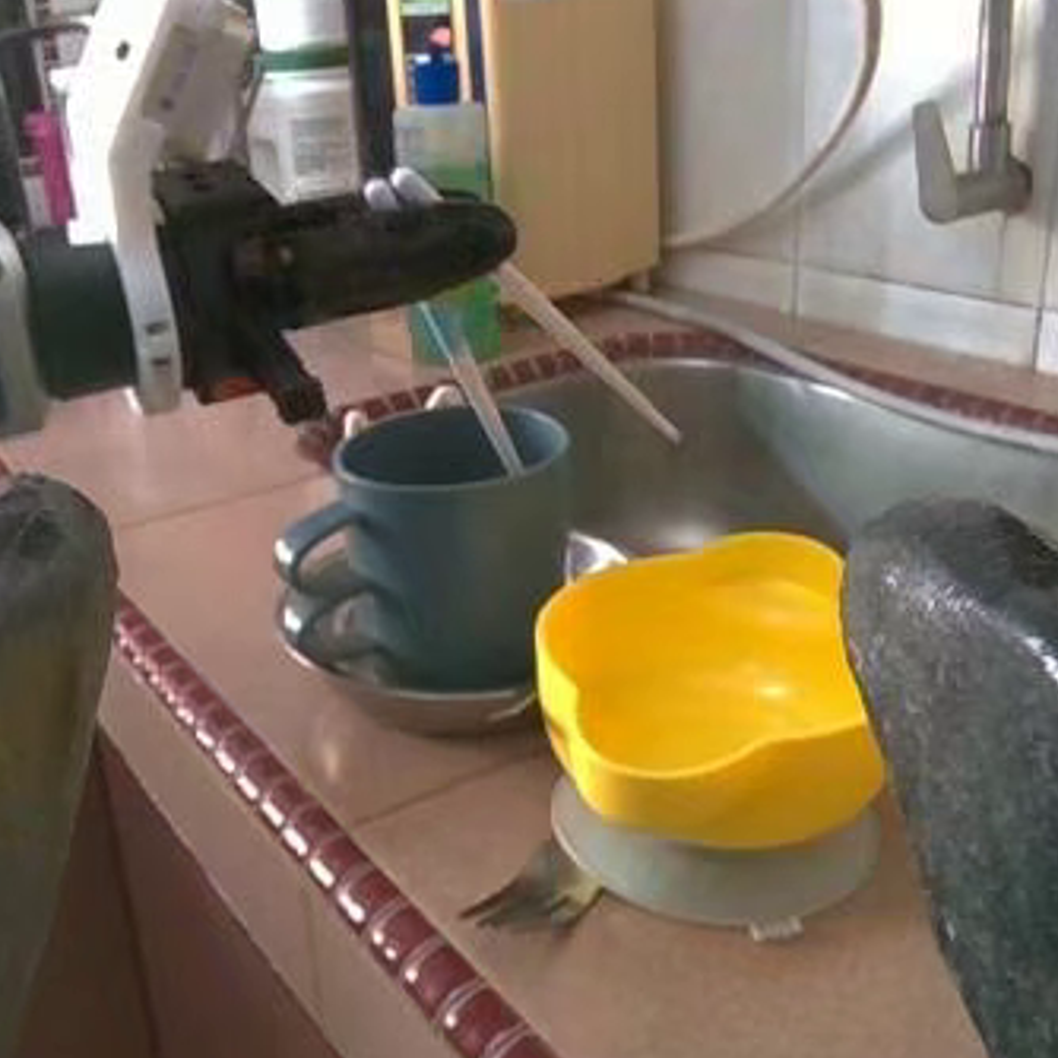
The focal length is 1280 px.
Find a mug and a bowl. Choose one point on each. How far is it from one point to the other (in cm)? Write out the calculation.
Mug: pixel (451, 562), depth ≈ 43.2 cm
Bowl: pixel (698, 688), depth ≈ 41.3 cm
Gap across the image ≈ 8.9 cm
Depth gap = 43.2 − 41.3 = 1.9 cm
Total distance = √(gap across the image² + depth gap²) = √(8.9² + 1.9²) = 9.1 cm
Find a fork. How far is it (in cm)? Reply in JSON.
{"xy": [549, 894], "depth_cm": 36.7}
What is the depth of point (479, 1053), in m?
0.322
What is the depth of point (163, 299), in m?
0.327
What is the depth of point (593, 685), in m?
0.399
